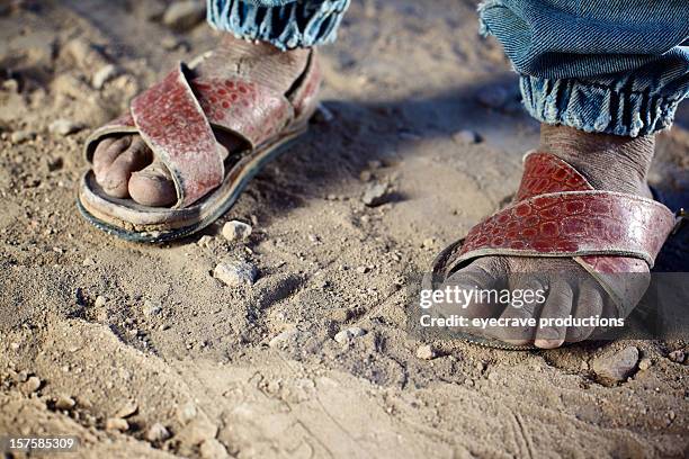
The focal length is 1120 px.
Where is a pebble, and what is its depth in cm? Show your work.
Pixel: (616, 365)
Endpoints: (596, 372), (637, 356)
Span in the image = √((637 − 596)² + (372 − 356)²) = 44 px
True span ≈ 2.1 cm
Depth = focal length × true span / span in the image = 1120 × 2.1 / 44 = 53.5 cm
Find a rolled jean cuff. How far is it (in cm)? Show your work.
Pixel: (597, 107)
Endpoints: (521, 95), (673, 117)
Span in the image = √((673 − 521)² + (117 − 95)²) = 154 px
True span ≈ 7.6 cm
Depth = focal length × true span / span in the image = 1120 × 7.6 / 154 = 55.3 cm
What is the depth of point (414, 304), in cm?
56.1
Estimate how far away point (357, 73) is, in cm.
78.3
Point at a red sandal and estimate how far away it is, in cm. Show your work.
Pixel: (563, 231)
Endpoints: (432, 262), (673, 217)
Span in the image = √((673 − 432)² + (262 − 217)²) = 245 px
True span ≈ 12.0 cm
Depth = focal length × true span / span in the image = 1120 × 12.0 / 245 = 54.9 cm
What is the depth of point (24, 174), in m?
0.634
